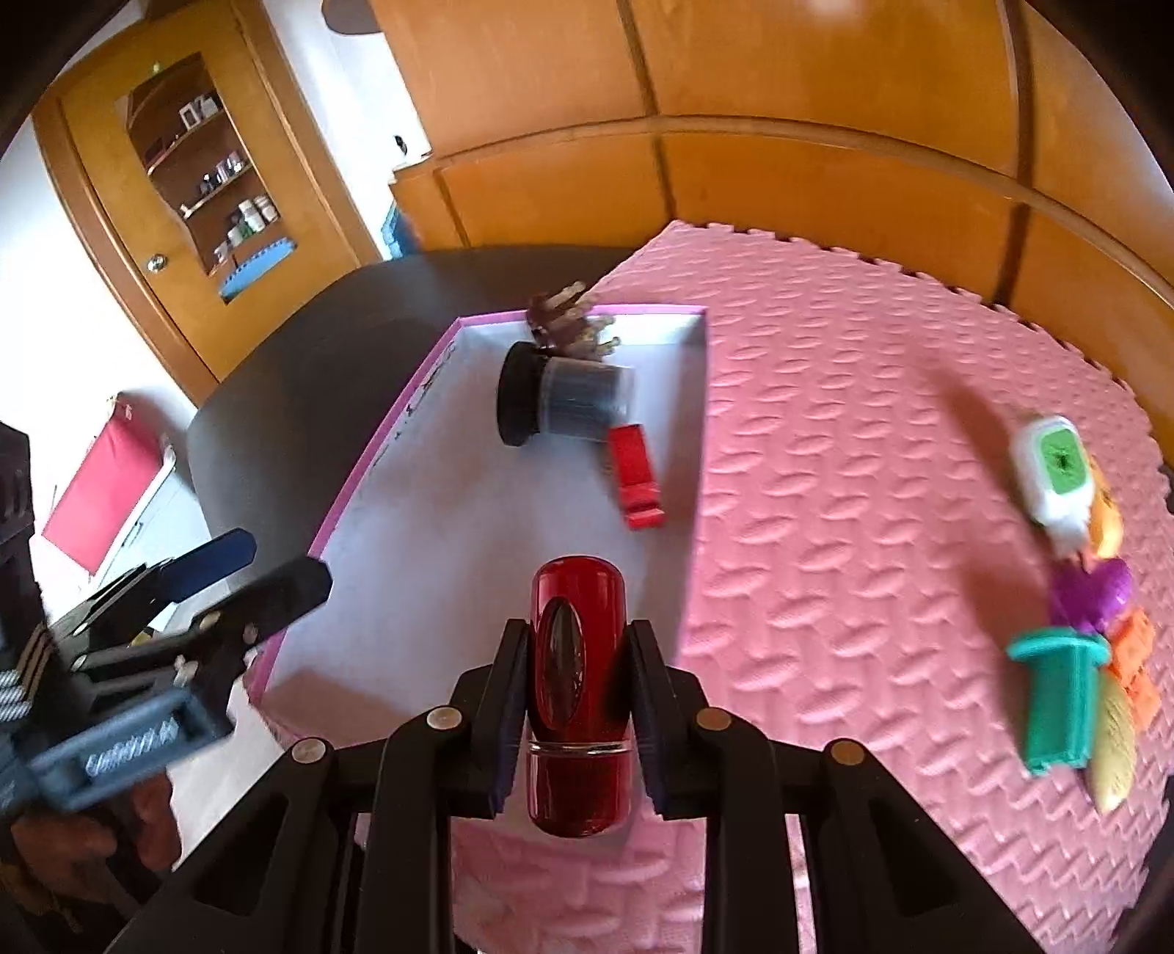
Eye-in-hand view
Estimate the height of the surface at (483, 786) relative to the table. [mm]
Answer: 109 millimeters
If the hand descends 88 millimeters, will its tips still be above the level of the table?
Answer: no
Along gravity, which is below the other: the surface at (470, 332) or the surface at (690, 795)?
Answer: the surface at (470, 332)
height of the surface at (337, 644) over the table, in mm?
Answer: 0 millimeters
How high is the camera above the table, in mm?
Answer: 184 millimeters
